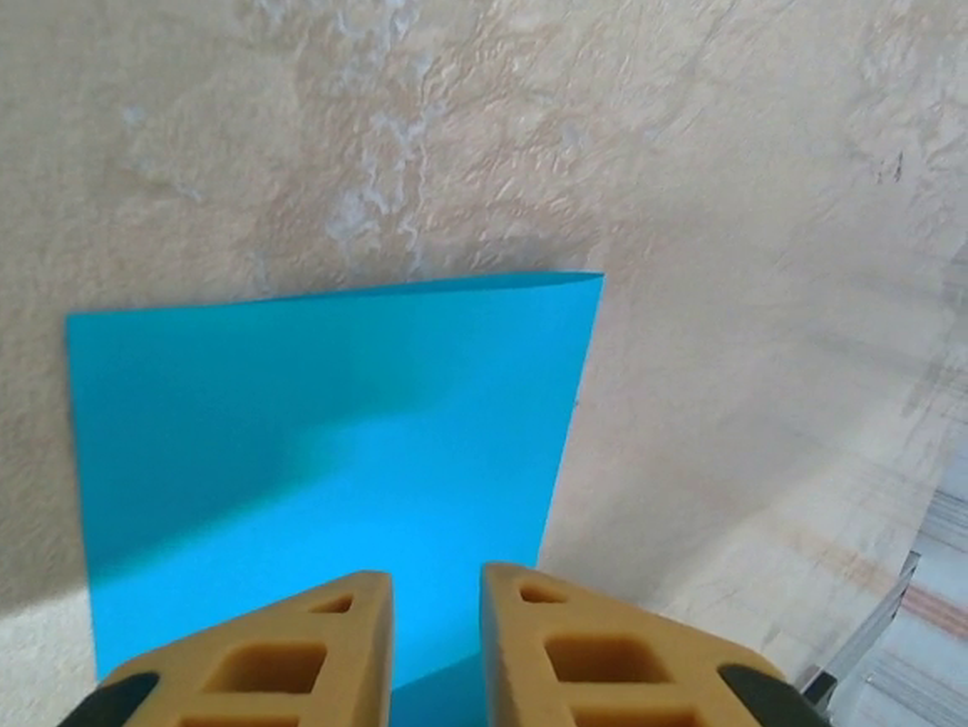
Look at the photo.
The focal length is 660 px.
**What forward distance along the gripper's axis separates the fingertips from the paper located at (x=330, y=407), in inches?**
0.9 in

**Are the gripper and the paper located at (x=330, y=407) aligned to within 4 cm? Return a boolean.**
true

